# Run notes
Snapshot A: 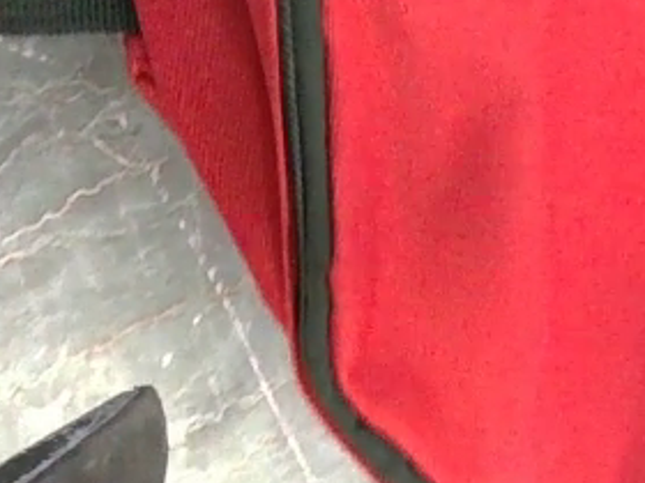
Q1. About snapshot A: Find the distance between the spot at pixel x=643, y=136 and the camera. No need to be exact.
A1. Roughly 24cm

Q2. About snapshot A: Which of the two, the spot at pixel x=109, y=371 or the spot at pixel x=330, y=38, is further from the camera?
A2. The spot at pixel x=109, y=371

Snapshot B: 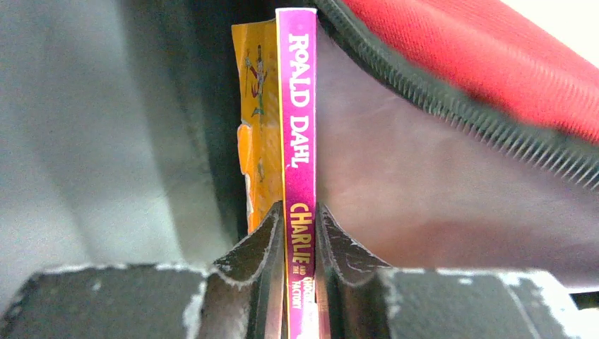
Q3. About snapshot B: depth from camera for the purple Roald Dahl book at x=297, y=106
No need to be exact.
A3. Roughly 10cm

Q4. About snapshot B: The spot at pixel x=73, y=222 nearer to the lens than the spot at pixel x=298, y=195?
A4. Nope

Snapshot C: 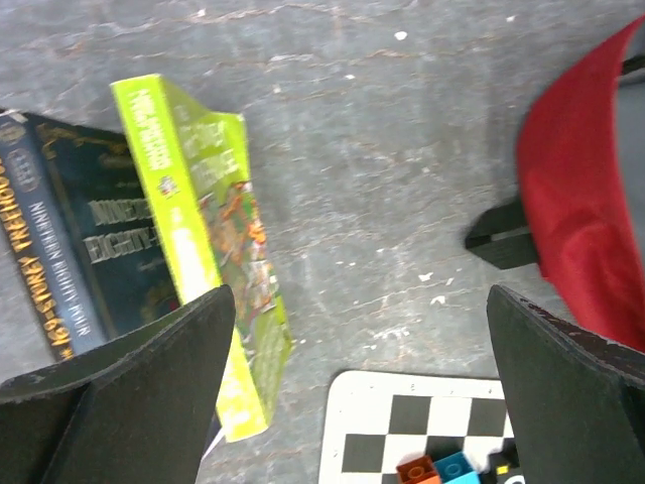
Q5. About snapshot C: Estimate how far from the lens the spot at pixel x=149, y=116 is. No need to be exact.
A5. Roughly 23cm

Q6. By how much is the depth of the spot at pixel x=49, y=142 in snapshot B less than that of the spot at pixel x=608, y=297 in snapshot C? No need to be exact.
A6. 16cm

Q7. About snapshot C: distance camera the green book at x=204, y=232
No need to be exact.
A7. Roughly 23cm

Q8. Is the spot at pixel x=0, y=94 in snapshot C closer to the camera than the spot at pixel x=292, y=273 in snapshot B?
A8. Nope

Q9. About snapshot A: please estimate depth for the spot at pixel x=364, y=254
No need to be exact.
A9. Roughly 18cm

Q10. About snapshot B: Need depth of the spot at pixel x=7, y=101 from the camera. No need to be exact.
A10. Roughly 12cm

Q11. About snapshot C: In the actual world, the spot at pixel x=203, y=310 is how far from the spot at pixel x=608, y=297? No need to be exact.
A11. Roughly 30cm

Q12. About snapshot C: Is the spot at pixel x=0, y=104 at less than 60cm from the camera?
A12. Yep

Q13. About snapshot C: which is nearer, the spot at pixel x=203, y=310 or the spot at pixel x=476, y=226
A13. The spot at pixel x=203, y=310

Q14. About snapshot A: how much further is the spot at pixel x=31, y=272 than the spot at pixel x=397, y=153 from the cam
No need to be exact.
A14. Roughly 6cm

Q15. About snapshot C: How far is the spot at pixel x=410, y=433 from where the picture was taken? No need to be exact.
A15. Roughly 38cm

